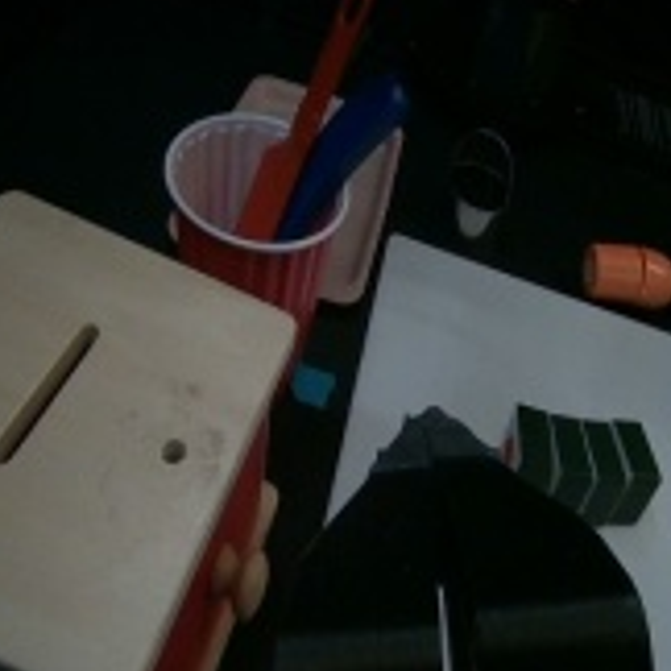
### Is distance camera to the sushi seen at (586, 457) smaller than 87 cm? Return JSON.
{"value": true}

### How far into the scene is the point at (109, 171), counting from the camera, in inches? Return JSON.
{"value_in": 21.2}

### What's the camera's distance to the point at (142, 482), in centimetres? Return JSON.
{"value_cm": 24.2}

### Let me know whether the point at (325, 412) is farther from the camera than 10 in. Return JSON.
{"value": true}

